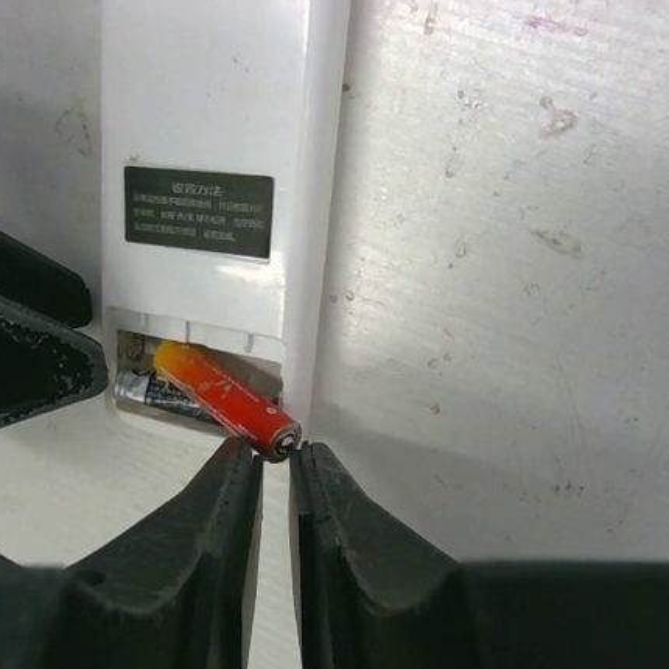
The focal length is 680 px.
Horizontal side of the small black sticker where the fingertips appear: right
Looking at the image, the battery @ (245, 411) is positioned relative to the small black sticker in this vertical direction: down.
